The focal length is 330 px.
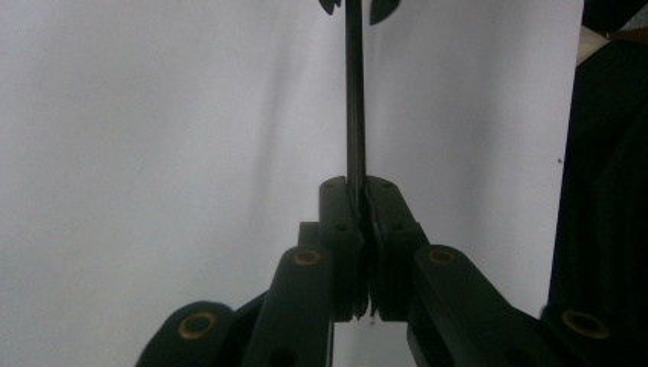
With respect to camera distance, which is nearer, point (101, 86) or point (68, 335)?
point (68, 335)

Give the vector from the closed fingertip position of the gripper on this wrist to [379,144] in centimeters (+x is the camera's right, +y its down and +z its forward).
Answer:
(1.7, -2.6, 4.5)

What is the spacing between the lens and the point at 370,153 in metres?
0.157

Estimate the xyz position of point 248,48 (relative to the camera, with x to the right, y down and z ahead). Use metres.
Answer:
(-0.038, -0.067, 0.163)

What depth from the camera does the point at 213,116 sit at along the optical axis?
154 millimetres

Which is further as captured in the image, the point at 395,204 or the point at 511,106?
the point at 511,106

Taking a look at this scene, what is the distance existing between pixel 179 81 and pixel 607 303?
28.4cm

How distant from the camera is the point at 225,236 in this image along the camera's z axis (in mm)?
144

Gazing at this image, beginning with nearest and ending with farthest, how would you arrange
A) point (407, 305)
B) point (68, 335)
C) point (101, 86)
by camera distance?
point (407, 305) < point (68, 335) < point (101, 86)

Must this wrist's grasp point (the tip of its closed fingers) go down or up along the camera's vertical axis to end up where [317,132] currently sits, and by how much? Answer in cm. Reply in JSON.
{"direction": "up", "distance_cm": 3.2}

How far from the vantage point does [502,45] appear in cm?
17.4

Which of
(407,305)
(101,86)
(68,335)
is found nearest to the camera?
(407,305)

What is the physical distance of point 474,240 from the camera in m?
0.153

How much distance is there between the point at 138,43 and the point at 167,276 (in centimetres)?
11.1

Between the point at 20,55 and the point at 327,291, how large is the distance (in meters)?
0.185

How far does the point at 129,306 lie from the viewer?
0.135 metres

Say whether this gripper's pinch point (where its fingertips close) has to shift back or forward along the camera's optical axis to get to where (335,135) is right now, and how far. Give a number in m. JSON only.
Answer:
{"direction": "forward", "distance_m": 0.044}

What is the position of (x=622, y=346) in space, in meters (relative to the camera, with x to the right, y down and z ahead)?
(0.046, 0.025, 0.051)

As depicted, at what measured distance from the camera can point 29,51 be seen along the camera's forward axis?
0.153 meters

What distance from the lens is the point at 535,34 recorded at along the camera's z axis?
177mm

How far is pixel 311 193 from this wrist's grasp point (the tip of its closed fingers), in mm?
41

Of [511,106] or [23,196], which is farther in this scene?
[511,106]

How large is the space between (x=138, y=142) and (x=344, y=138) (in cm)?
9.4

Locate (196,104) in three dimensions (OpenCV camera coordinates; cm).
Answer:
(-6.0, -3.7, 15.5)

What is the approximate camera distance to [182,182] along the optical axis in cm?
14.7

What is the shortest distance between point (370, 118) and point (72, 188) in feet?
0.449

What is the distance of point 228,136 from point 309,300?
0.361ft
